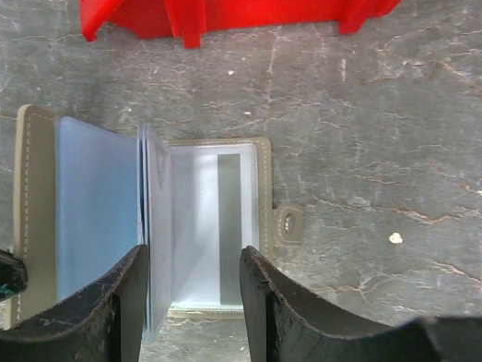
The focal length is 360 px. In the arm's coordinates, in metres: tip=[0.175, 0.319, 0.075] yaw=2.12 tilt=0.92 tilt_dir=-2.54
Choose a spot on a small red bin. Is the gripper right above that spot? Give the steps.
Small red bin: at (154, 13)
Where the gripper would land: (201, 246)
Error right in the picture ≈ -0.019 m
Error up in the picture ≈ 0.118 m
Picture right, in the arm's axes = (cos(yaw), sin(yaw)) = (cos(2.12), sin(2.12)) = (-0.522, 0.853)
Picture up, in the arm's axes = (-sin(yaw), cos(yaw)) = (-0.853, -0.522)
Move = error right * picture right + error up * picture up = -0.019 * (-0.522, 0.853) + 0.118 * (-0.853, -0.522) = (-0.091, -0.078) m
Target = tip + move = (0.175, 0.319) + (-0.091, -0.078) = (0.084, 0.241) m
Distance to move = sqrt((-0.091)^2 + (-0.078)^2) = 0.120 m
Lined up (within 0.02 m)? 0.120 >= 0.02, so no
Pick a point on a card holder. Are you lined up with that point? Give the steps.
Card holder: at (99, 192)
Where the gripper would land: (201, 246)
Error right in the picture ≈ -0.041 m
Error up in the picture ≈ 0.027 m
Picture right, in the arm's axes = (cos(yaw), sin(yaw)) = (cos(2.12), sin(2.12)) = (-0.522, 0.853)
Picture up, in the arm's axes = (-sin(yaw), cos(yaw)) = (-0.853, -0.522)
Move = error right * picture right + error up * picture up = -0.041 * (-0.522, 0.853) + 0.027 * (-0.853, -0.522) = (-0.002, -0.049) m
Target = tip + move = (0.175, 0.319) + (-0.002, -0.049) = (0.173, 0.270) m
Distance to move = sqrt((-0.002)^2 + (-0.049)^2) = 0.049 m
Lined up (within 0.02 m)? 0.049 >= 0.02, so no
